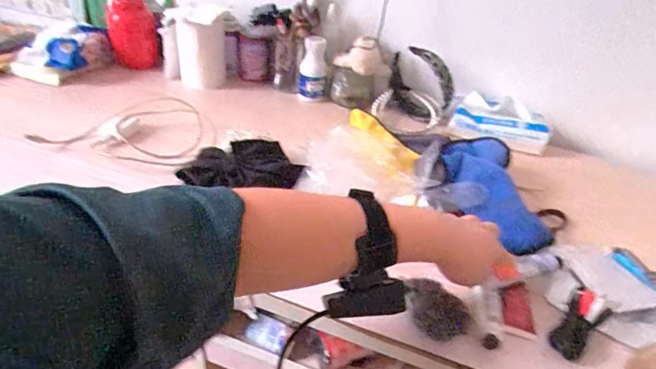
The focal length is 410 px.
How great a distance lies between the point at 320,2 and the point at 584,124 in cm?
58.8

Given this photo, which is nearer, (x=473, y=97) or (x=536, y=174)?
(x=536, y=174)

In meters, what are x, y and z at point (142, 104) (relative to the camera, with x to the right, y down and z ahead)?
(-0.300, -0.129, 0.655)

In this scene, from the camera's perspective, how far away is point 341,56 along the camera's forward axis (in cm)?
76.5

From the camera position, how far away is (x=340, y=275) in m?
0.334

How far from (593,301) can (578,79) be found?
0.561 metres

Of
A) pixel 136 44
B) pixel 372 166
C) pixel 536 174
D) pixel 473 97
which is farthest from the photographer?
pixel 136 44

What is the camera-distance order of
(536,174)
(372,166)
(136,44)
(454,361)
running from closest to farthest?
(454,361) → (372,166) → (536,174) → (136,44)

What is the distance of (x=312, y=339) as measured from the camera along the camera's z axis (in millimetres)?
553

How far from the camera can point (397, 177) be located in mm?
564

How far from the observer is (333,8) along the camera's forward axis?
76.1cm

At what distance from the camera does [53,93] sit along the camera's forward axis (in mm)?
758

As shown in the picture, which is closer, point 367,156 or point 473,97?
point 367,156

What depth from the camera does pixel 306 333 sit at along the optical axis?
550 mm

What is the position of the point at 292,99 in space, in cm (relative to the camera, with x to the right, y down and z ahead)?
(-7.1, -17.2, 81.6)

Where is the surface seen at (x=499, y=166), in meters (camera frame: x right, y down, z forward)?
(0.234, -0.024, 0.555)

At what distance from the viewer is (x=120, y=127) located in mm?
626

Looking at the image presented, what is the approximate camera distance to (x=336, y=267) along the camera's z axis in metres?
0.330

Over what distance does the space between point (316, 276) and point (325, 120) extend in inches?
20.72

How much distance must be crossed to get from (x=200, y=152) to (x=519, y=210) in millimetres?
453

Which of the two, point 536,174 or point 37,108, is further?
point 37,108

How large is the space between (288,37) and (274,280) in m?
0.562

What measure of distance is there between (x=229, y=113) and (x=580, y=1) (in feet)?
2.254
